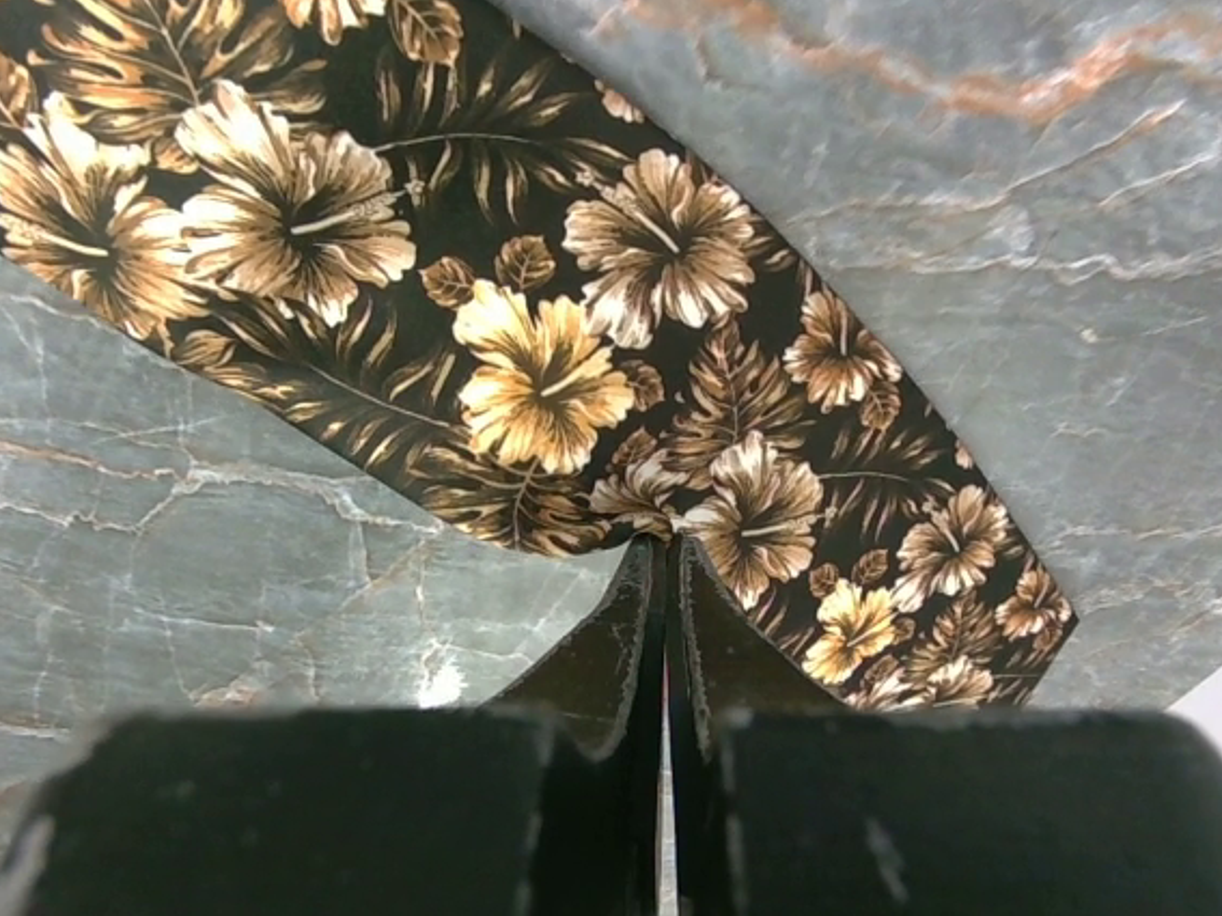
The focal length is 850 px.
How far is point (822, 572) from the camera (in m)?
0.175
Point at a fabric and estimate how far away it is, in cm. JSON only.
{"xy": [283, 151], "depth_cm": 11.0}
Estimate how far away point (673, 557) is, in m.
0.132
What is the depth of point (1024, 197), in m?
0.144
